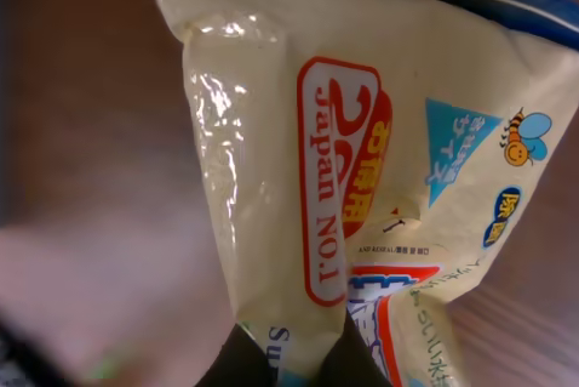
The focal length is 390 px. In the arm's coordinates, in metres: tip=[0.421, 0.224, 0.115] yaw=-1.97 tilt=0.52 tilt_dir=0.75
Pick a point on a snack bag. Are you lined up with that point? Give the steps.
Snack bag: pixel (395, 182)
Going straight down, the gripper lands at: (344, 257)
Offset right in the picture ≈ 0.012 m
Offset up in the picture ≈ 0.025 m
Picture right, in the arm's axes = (cos(yaw), sin(yaw)) = (cos(-1.97), sin(-1.97)) = (-0.389, -0.921)
Picture up, in the arm's axes = (-sin(yaw), cos(yaw)) = (0.921, -0.389)
Move = offset right × picture right + offset up × picture up = 0.012 × (-0.389, -0.921) + 0.025 × (0.921, -0.389) = (0.018, -0.021) m
Target = tip + move = (0.421, 0.224) + (0.018, -0.021) = (0.439, 0.203) m
Distance to move = √(0.018² + (-0.021)²) = 0.028 m
Lined up (within 0.02 m)? 0.028 ≥ 0.02, so no
